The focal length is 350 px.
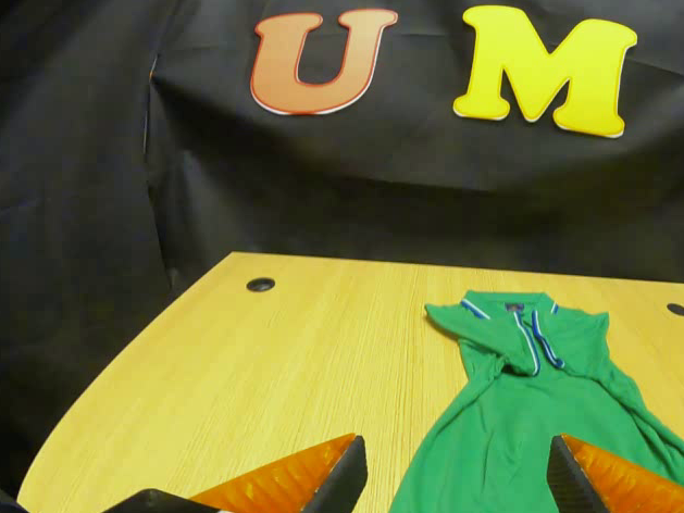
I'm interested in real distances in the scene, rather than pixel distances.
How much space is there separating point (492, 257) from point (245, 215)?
55.7cm

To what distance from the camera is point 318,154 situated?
0.664 meters

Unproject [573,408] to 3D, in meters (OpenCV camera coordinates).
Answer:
(0.247, 0.200, 0.293)

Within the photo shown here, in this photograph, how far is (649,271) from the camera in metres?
0.582

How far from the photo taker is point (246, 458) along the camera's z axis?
287mm

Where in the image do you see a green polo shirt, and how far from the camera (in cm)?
(517, 430), 28.0 cm

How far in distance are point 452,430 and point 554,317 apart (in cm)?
29.9

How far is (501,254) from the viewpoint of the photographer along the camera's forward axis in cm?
67.8

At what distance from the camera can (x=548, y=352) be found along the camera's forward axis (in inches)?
15.06

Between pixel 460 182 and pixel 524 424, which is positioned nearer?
pixel 524 424

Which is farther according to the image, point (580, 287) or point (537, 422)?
point (580, 287)

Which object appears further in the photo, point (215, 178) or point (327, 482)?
point (215, 178)

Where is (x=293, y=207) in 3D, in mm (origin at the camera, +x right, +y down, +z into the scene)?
(-108, -117, 735)

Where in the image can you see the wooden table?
[277, 376]

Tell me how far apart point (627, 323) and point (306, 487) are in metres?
0.611

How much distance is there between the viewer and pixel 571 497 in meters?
0.075

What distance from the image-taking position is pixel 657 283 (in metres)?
0.548

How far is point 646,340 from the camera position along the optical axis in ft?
1.260

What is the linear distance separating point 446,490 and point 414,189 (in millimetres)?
573
